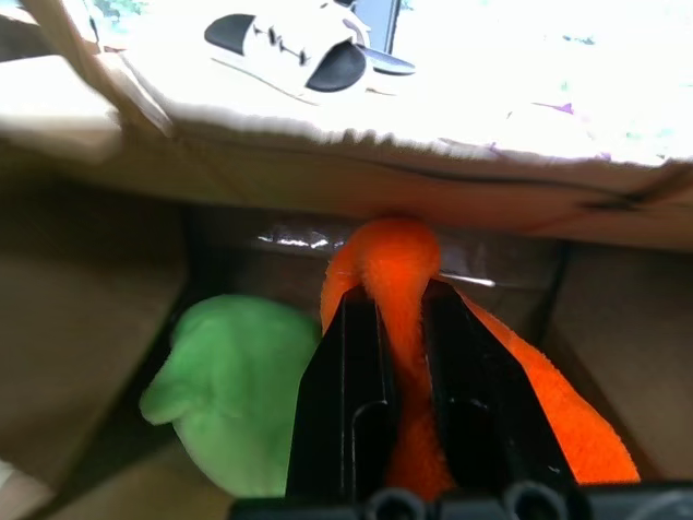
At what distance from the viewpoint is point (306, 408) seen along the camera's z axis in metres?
0.07

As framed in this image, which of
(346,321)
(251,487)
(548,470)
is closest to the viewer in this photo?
(548,470)

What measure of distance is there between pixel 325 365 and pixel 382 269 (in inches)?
0.97

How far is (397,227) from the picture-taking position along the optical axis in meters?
0.09

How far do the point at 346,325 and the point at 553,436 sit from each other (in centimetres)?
3.7

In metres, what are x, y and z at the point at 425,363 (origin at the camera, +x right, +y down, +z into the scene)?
(0.014, 0.019, 0.078)

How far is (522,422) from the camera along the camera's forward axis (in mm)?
61

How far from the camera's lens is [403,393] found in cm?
7.5

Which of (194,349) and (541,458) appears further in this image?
(194,349)

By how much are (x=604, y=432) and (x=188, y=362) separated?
0.445 feet

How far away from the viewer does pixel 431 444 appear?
0.229 feet

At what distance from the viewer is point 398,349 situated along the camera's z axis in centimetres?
7.9

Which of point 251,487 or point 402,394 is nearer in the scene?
point 402,394

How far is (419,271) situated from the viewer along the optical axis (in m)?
0.09

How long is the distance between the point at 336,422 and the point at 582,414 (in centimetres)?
5.2

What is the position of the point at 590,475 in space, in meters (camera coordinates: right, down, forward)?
(0.040, 0.036, 0.071)

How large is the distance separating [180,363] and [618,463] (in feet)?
0.46

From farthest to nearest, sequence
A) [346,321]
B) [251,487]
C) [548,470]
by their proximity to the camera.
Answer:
[251,487], [346,321], [548,470]

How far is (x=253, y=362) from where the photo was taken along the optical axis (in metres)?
0.17

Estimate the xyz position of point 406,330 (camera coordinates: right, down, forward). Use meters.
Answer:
(0.011, 0.013, 0.081)

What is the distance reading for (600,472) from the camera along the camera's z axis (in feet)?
0.24

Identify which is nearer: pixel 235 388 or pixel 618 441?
pixel 618 441
